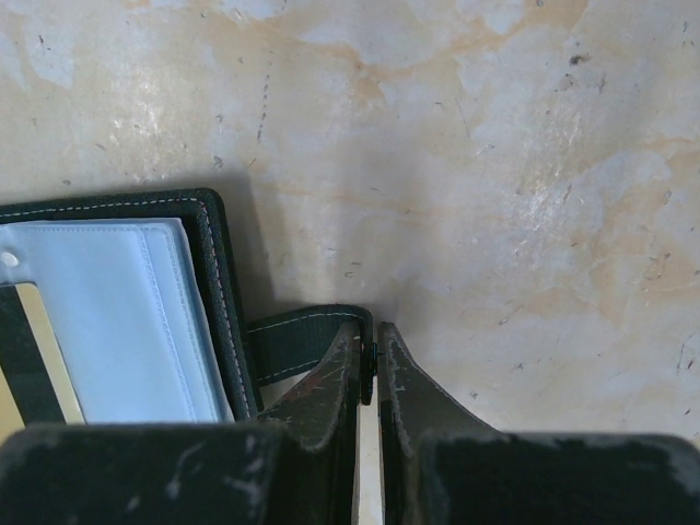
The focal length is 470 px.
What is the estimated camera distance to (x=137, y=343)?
5.67 inches

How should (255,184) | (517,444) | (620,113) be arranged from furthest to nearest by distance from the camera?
(255,184) → (620,113) → (517,444)

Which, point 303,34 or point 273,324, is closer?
point 303,34

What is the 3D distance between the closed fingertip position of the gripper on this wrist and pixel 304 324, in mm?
21

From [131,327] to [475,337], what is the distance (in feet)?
0.340

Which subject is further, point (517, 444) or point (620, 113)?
point (620, 113)

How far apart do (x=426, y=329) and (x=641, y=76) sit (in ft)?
0.301

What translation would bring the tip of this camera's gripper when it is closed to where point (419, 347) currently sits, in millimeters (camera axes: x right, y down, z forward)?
(15, 6, 3)

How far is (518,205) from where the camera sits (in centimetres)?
13.0

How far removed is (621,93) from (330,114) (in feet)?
0.250

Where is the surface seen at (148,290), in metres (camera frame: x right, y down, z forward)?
(-0.056, 0.008, 0.135)

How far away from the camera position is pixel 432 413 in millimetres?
78

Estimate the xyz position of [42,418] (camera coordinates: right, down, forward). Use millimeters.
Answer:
(-105, 53, 168)

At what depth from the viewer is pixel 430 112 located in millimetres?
125

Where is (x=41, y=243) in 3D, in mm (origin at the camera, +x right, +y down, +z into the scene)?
(-90, -6, 145)

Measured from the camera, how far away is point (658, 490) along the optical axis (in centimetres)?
2.9

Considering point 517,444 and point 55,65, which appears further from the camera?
point 55,65

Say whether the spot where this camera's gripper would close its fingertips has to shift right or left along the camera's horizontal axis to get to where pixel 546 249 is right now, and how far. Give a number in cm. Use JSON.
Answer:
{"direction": "right", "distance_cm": 5.0}

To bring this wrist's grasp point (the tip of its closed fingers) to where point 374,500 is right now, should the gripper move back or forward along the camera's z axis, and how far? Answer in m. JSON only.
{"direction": "forward", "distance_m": 0.028}

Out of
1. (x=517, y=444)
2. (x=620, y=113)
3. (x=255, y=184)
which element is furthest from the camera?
(x=255, y=184)

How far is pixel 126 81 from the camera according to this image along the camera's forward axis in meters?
0.133

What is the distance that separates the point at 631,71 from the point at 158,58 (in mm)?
124

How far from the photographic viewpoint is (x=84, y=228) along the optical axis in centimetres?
13.6

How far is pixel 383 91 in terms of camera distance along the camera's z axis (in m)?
0.125

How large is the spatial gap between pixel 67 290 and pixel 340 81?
0.102 metres

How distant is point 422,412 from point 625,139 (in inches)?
3.69

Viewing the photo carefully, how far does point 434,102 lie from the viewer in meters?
0.124
